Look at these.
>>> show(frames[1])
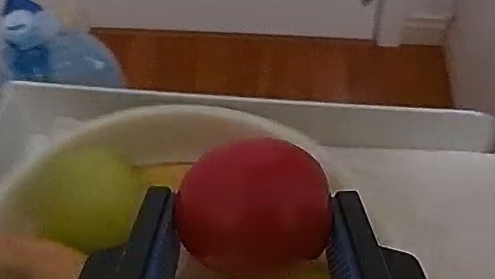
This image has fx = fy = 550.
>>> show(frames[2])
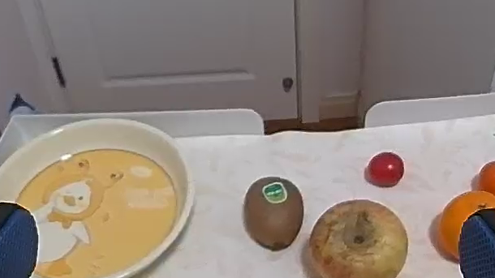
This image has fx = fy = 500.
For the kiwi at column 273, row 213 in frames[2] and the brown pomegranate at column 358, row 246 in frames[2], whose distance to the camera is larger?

The kiwi, it's more distant.

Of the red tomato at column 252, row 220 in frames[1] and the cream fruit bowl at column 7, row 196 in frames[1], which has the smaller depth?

Pretty sure it's the red tomato.

